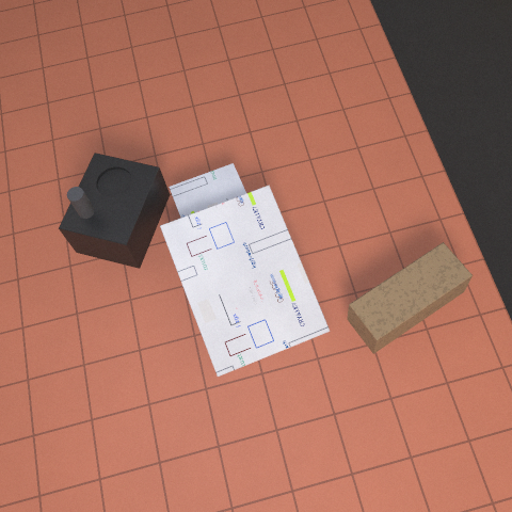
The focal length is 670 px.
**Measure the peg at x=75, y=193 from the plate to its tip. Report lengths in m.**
0.029

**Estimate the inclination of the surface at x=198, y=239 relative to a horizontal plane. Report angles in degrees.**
15

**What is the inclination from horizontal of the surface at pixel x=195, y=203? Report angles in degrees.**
0

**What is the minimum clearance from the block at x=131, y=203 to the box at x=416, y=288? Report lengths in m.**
0.182

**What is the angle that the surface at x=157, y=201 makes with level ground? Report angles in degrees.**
90

